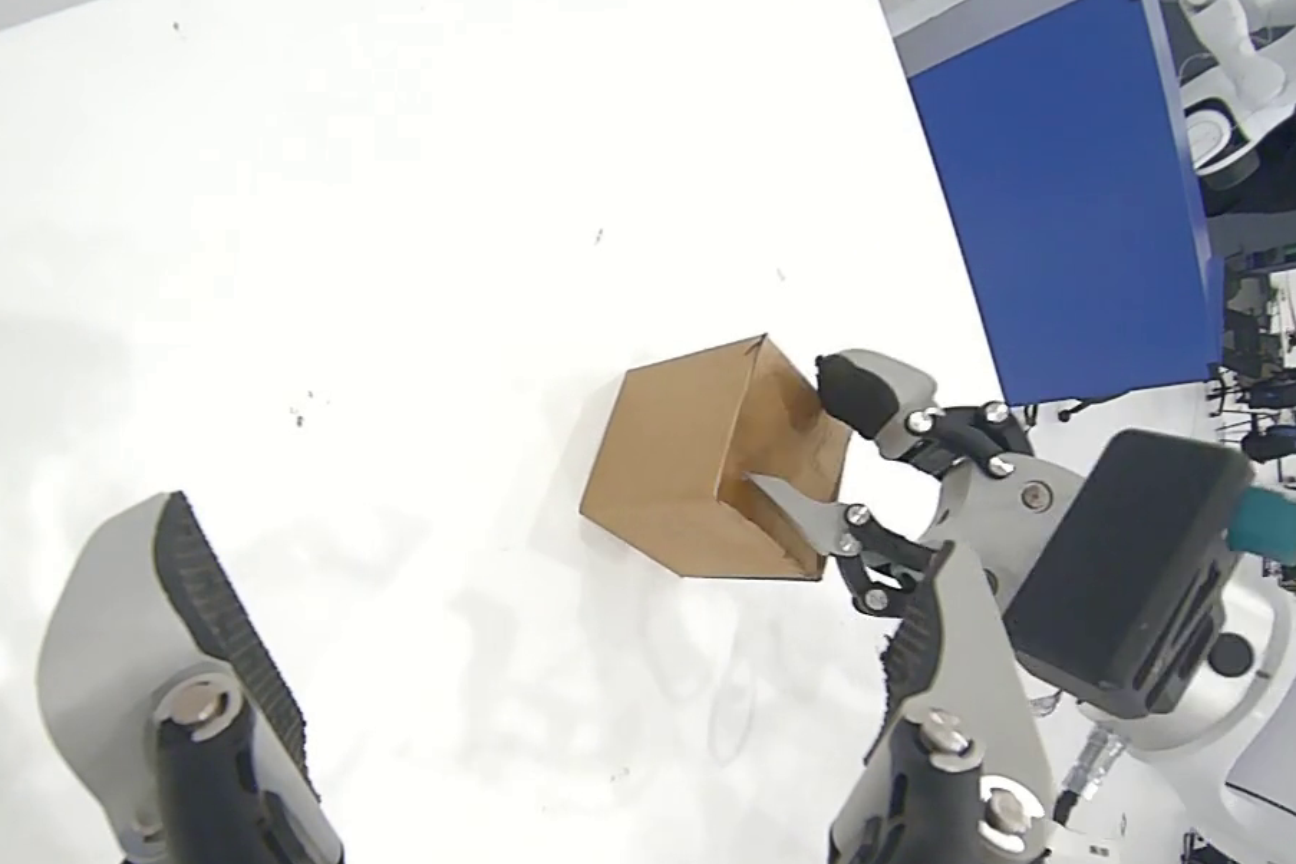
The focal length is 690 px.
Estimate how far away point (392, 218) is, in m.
0.26
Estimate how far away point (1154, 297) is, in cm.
99.9
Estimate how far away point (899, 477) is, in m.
0.54
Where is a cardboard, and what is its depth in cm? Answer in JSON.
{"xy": [696, 424], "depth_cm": 28.6}
